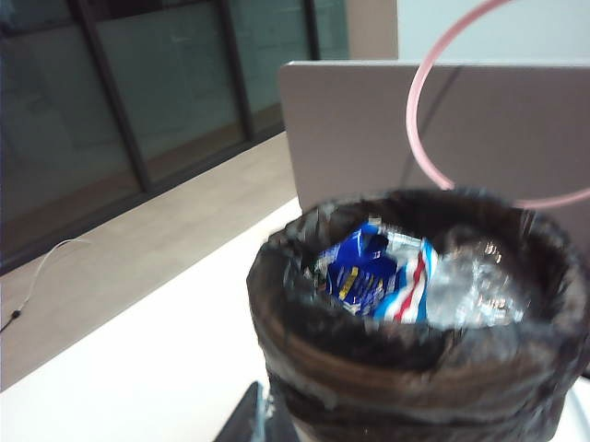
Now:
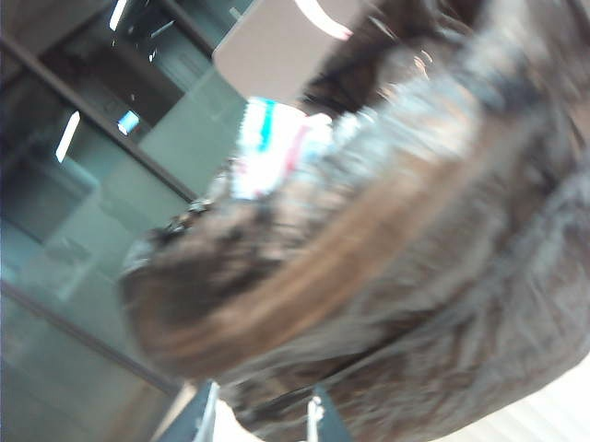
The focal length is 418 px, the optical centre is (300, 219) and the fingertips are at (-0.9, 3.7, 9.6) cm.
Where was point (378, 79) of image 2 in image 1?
[449, 230]
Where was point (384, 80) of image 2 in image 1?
[450, 234]
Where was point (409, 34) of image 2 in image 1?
[491, 231]
